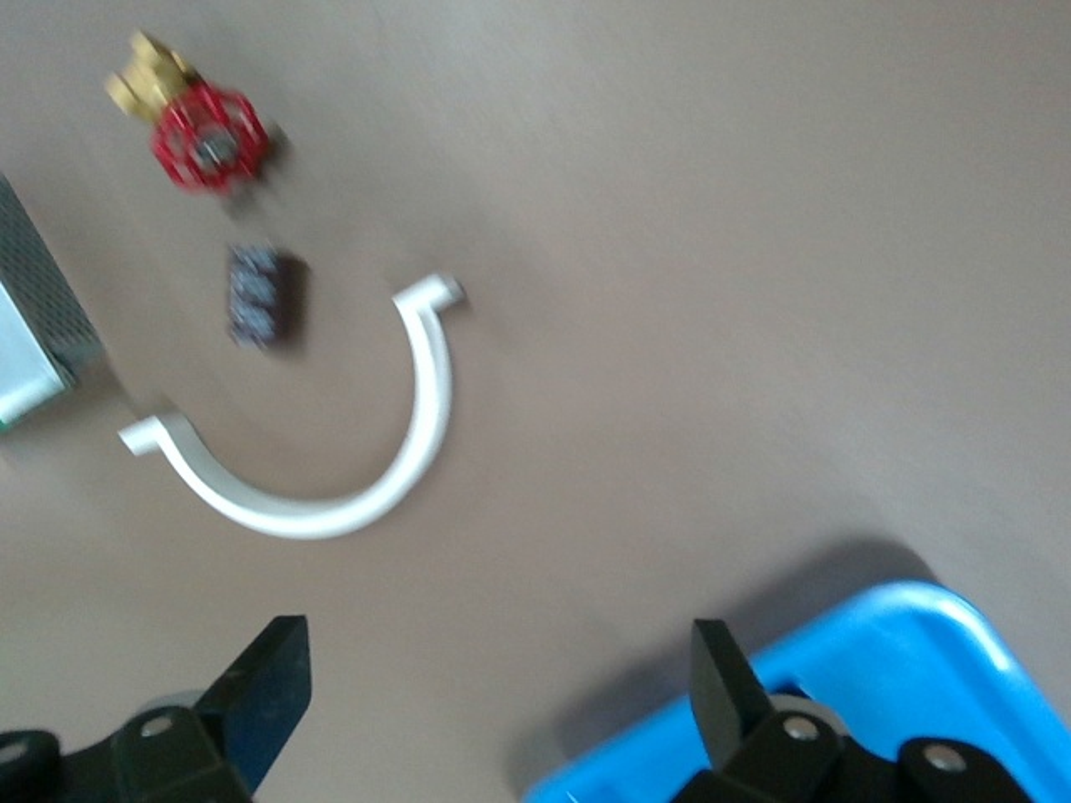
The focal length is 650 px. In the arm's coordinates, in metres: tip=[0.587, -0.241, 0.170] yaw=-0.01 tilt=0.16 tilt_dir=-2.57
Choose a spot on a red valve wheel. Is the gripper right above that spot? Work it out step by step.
Red valve wheel: pixel (203, 138)
Going straight down, the gripper lands at: (565, 469)
Error right in the image: about -0.157 m
Error up in the image: about 0.162 m
Image right, in the arm's axes = (cos(yaw), sin(yaw)) = (cos(-0.01), sin(-0.01)) = (1.000, -0.010)
Image up, in the arm's axes = (-sin(yaw), cos(yaw)) = (0.010, 1.000)
Move = error right * image right + error up * image up = -0.157 * (1.000, -0.010) + 0.162 * (0.010, 1.000) = (-0.155, 0.164) m
New position = tip + move = (0.587, -0.241) + (-0.155, 0.164) = (0.432, -0.077) m
Length of the move = sqrt((-0.155)^2 + 0.164^2) = 0.226 m
Lined up (within 0.02 m)? 0.226 >= 0.02, so no
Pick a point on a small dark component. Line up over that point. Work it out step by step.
Small dark component: pixel (260, 296)
Going straight down, the gripper lands at: (565, 469)
Error right in the image: about -0.144 m
Error up in the image: about 0.092 m
Image right, in the arm's axes = (cos(yaw), sin(yaw)) = (cos(-0.01), sin(-0.01)) = (1.000, -0.010)
Image up, in the arm's axes = (-sin(yaw), cos(yaw)) = (0.010, 1.000)
Move = error right * image right + error up * image up = -0.144 * (1.000, -0.010) + 0.092 * (0.010, 1.000) = (-0.143, 0.093) m
New position = tip + move = (0.587, -0.241) + (-0.143, 0.093) = (0.444, -0.148) m
Length of the move = sqrt((-0.143)^2 + 0.093^2) = 0.171 m
Lined up to begin with (within 0.02 m)? 0.171 >= 0.02, so no
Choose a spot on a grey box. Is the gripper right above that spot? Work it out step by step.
Grey box: pixel (34, 327)
Going straight down, the gripper lands at: (565, 469)
Error right in the image: about -0.265 m
Error up in the image: about 0.079 m
Image right, in the arm's axes = (cos(yaw), sin(yaw)) = (cos(-0.01), sin(-0.01)) = (1.000, -0.010)
Image up, in the arm's axes = (-sin(yaw), cos(yaw)) = (0.010, 1.000)
Move = error right * image right + error up * image up = -0.265 * (1.000, -0.010) + 0.079 * (0.010, 1.000) = (-0.264, 0.082) m
New position = tip + move = (0.587, -0.241) + (-0.264, 0.082) = (0.323, -0.159) m
Length of the move = sqrt((-0.264)^2 + 0.082^2) = 0.276 m
Lined up (within 0.02 m)? 0.276 >= 0.02, so no
